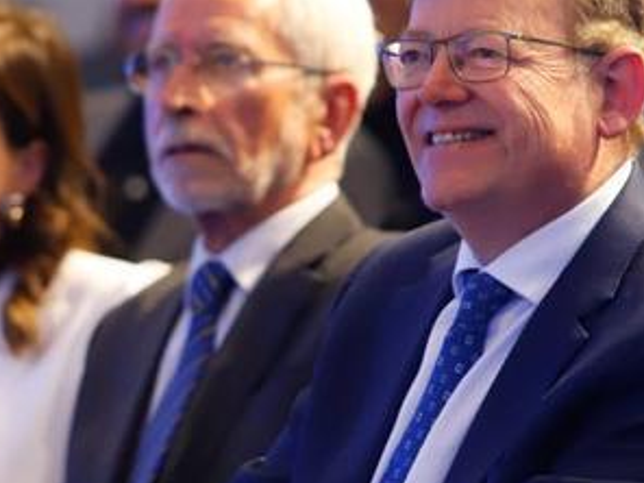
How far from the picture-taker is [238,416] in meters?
8.13

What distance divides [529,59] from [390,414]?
46 cm

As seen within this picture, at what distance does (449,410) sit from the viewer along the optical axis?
6.59 meters

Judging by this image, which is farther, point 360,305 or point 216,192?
point 216,192

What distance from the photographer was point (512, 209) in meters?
6.56

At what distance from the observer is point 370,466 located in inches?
266

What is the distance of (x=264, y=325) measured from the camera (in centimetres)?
818

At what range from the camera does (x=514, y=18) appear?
654 centimetres

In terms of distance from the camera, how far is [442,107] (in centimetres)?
661

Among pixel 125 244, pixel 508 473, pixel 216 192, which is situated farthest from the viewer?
pixel 125 244

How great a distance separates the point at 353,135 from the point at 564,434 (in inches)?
122

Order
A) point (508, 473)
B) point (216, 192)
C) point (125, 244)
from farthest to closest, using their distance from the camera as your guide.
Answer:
point (125, 244) → point (216, 192) → point (508, 473)

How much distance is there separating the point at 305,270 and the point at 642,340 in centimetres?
208

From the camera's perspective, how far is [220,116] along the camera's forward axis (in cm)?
851

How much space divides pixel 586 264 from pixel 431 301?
0.47 metres

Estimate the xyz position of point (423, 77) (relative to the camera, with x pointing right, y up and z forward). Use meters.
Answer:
(0.11, 0.17, 6.66)

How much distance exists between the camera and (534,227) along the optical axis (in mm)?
6602

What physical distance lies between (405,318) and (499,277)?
34 centimetres

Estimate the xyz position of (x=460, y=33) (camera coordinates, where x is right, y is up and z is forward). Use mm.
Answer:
(142, 213, 6582)

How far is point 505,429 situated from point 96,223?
3.18m

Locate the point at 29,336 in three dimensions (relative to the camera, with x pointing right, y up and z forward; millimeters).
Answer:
(-416, -135, 9103)

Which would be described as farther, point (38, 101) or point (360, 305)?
point (38, 101)
